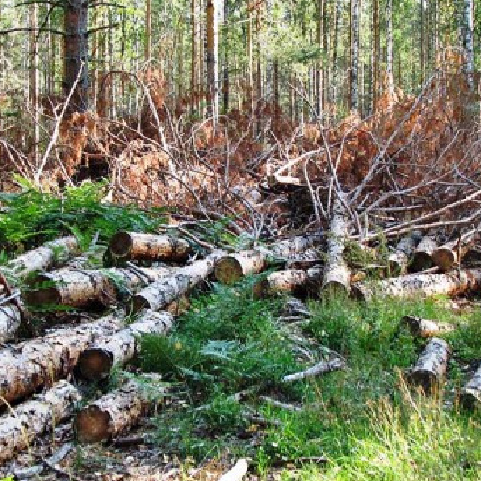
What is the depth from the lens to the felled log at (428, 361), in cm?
452.3
